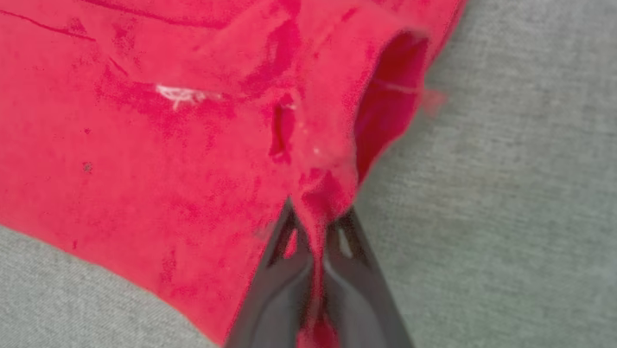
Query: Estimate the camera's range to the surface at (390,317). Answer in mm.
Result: The camera is 69 mm from the surface at (390,317).
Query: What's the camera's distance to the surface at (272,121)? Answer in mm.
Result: I'd estimate 120 mm.
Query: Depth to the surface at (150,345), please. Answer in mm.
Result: Approximately 146 mm.
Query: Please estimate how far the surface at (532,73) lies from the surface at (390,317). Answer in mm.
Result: I get 78 mm.
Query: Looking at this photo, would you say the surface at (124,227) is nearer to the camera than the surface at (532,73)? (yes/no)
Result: no
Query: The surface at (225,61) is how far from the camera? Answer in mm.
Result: 116 mm, roughly.
